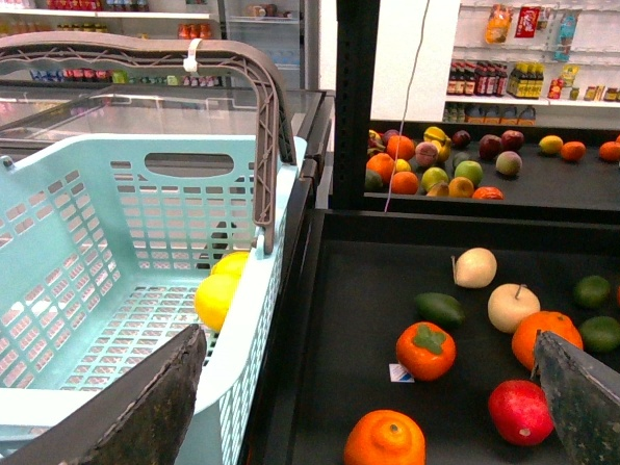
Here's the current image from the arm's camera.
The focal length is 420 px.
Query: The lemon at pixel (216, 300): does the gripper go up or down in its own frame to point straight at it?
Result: Down.
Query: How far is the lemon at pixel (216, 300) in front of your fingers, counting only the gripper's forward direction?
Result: 27.3 centimeters.
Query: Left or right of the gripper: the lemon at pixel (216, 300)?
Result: Left.
